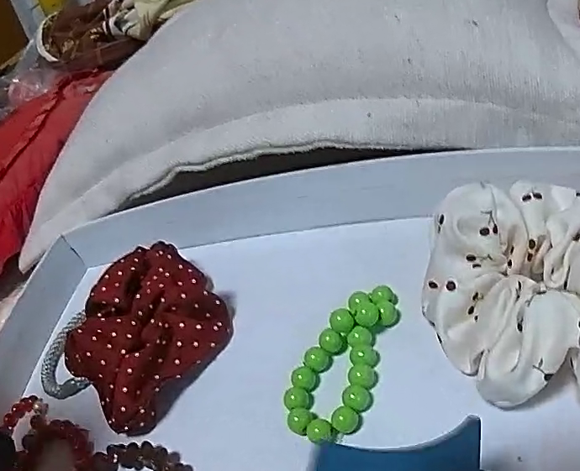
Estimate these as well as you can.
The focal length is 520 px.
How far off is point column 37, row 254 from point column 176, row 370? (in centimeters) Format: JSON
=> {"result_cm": 21.0}
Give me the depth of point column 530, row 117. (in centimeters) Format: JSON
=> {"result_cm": 20.7}
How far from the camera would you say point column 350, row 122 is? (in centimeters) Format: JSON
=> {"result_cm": 23.8}
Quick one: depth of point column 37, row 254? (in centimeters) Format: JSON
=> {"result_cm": 36.3}
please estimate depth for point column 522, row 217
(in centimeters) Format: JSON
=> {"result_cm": 17.7}
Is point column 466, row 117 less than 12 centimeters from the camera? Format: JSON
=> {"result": false}
